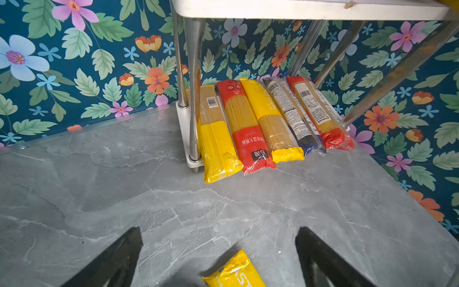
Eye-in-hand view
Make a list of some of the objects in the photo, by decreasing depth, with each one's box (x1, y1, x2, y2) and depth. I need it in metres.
1. red pasta package: [287, 76, 353, 150]; 0.417 m
2. red pasta package: [303, 77, 355, 151]; 0.413 m
3. dark blue pasta package: [263, 77, 326, 155]; 0.406 m
4. yellow pasta package: [240, 78, 304, 163]; 0.382 m
5. red pasta package: [217, 80, 276, 174]; 0.366 m
6. yellow pasta package: [200, 85, 243, 183]; 0.339 m
7. yellow pasta package: [203, 249, 266, 287]; 0.301 m

